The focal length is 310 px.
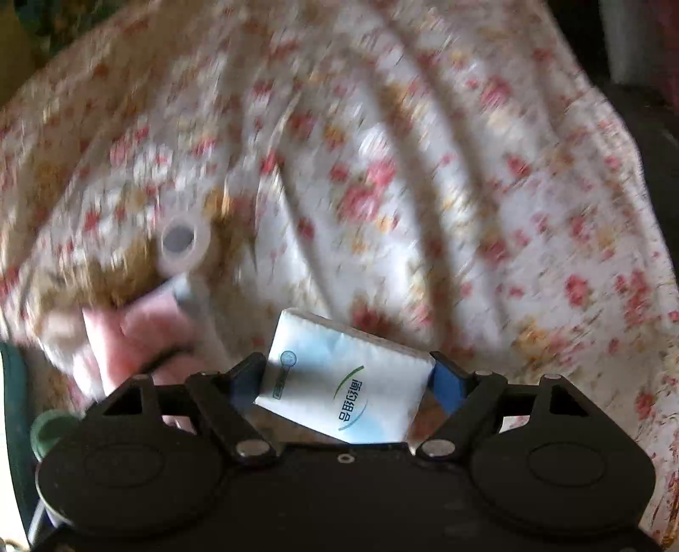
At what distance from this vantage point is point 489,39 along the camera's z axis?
274 millimetres

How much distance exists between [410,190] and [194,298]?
0.153m

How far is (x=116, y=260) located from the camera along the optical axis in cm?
20.5

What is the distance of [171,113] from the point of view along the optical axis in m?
0.262

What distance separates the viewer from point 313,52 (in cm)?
29.8

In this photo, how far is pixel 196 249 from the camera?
18.3 centimetres

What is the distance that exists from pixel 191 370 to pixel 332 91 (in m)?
0.264

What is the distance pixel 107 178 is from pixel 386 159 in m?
0.261

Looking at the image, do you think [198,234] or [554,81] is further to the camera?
[554,81]

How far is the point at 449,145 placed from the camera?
0.227 metres

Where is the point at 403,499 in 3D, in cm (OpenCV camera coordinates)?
(1.0, 3.9, 4.5)

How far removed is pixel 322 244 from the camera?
0.206 m

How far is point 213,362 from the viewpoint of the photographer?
5.99 inches

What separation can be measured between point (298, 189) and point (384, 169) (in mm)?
63

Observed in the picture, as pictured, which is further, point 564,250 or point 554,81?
point 554,81

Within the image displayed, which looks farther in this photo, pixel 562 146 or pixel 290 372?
pixel 562 146

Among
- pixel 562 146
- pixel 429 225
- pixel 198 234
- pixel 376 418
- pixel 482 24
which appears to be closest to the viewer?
pixel 376 418

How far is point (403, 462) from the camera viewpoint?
55mm

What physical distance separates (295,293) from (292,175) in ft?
0.292

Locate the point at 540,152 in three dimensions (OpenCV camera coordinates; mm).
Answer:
(173, -114, 230)

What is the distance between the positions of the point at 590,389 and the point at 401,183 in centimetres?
19.7

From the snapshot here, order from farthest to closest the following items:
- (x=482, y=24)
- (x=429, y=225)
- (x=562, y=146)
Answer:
(x=482, y=24) > (x=562, y=146) > (x=429, y=225)

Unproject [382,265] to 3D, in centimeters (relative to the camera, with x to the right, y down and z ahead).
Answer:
(2.2, -0.9, 20.1)
